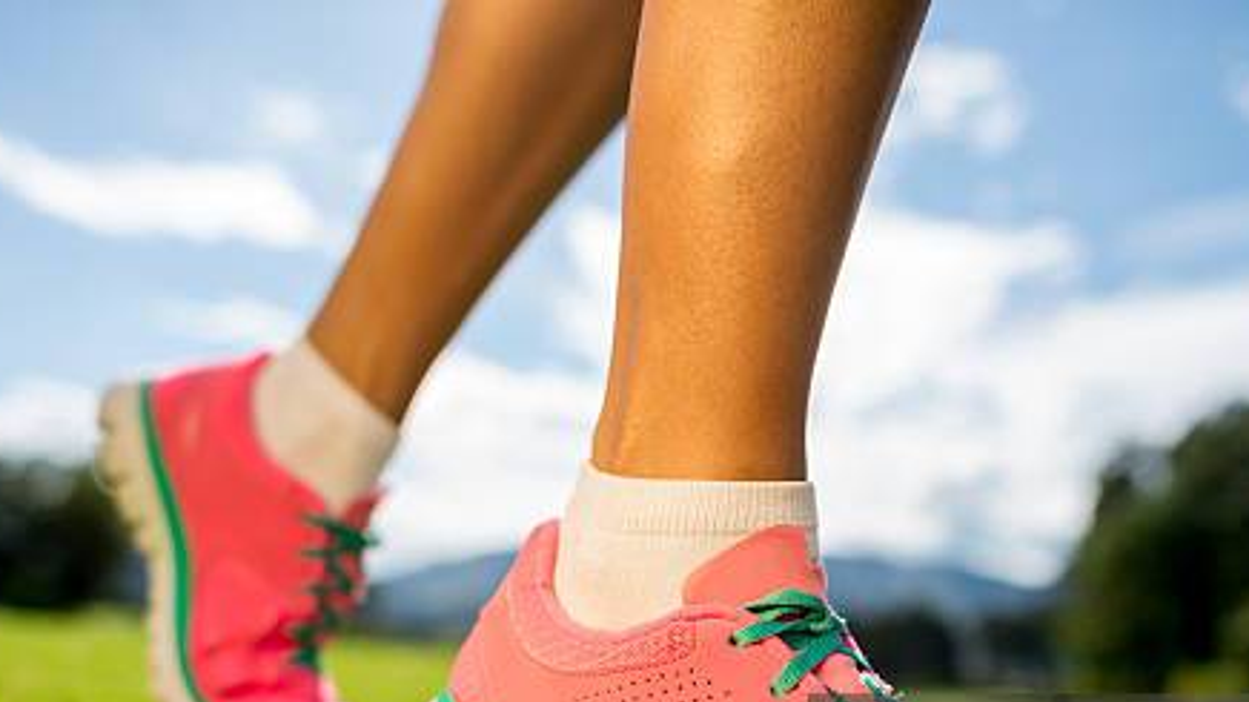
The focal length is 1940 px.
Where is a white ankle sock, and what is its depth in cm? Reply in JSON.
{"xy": [657, 540], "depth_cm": 57.5}
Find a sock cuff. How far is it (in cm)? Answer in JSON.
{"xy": [686, 505], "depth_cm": 56.6}
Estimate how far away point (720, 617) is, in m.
0.575
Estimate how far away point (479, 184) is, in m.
0.745
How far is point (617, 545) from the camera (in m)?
0.587
